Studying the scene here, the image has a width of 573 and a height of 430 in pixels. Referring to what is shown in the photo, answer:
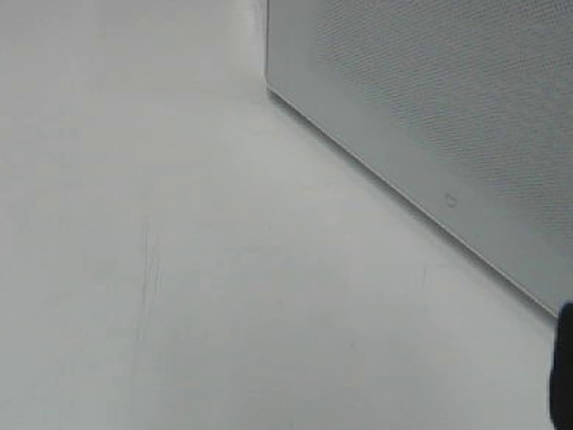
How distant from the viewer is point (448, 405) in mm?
401

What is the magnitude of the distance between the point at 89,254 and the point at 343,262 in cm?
16.2

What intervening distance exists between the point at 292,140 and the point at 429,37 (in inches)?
6.25

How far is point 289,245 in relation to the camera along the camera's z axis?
47.0cm

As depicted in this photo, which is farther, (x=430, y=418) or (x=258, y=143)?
(x=258, y=143)

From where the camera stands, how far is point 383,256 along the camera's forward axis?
0.465 meters

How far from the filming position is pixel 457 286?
0.452 m

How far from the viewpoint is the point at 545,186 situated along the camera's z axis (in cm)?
38.6

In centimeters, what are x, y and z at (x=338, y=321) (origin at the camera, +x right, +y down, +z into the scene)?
(3.0, 6.3, 43.4)

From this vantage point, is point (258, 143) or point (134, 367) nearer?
point (134, 367)

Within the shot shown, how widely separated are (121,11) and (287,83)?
194 mm

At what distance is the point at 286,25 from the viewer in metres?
0.497

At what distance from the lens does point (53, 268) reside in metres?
0.454

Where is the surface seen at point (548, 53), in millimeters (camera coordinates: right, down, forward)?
(123, -76, 343)

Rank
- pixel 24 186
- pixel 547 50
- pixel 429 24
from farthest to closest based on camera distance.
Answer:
1. pixel 24 186
2. pixel 429 24
3. pixel 547 50

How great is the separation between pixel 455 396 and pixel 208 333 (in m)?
0.143

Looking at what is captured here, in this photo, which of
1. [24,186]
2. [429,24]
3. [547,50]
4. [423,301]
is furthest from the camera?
[24,186]

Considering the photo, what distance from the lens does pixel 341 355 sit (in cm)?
42.0

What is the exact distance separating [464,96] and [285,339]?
0.171 m

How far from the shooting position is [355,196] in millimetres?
497

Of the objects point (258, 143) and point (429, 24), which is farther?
point (258, 143)

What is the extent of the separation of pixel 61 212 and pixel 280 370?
18.6 cm

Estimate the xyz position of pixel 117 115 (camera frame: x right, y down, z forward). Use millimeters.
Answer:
(-128, -75, 545)
